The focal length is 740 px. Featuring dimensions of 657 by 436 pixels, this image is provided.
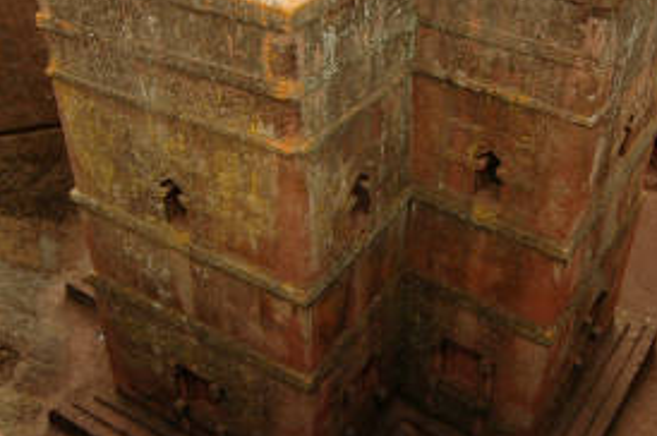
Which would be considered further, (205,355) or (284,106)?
(205,355)

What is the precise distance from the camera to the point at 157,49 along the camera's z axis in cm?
529

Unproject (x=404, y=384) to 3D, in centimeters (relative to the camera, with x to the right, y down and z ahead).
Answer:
(84, 177, 833)

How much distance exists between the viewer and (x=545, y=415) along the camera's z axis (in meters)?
7.84

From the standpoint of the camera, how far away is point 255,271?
6.09 m

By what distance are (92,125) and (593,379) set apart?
6133mm

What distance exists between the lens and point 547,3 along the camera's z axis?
16.5 ft

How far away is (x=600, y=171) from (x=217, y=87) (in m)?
3.16

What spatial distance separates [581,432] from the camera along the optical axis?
26.8ft

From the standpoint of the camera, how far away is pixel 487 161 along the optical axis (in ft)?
20.5

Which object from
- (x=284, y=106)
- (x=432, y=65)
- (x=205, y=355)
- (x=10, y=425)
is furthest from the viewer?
(x=10, y=425)

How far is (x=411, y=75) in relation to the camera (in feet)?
19.7

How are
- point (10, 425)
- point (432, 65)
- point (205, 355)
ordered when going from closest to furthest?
point (432, 65)
point (205, 355)
point (10, 425)

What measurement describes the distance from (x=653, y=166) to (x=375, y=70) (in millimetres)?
8450

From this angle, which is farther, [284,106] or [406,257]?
[406,257]

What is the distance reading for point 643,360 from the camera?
8.97 m

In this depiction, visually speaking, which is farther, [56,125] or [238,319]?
[56,125]

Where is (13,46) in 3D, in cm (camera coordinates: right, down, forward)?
(-376, -208, 883)

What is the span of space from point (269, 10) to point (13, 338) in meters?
6.39

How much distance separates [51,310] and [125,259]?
3283mm

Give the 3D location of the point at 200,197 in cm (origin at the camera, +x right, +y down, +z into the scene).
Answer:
(-101, -19, 597)

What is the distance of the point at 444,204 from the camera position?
667 centimetres

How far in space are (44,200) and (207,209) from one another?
494cm
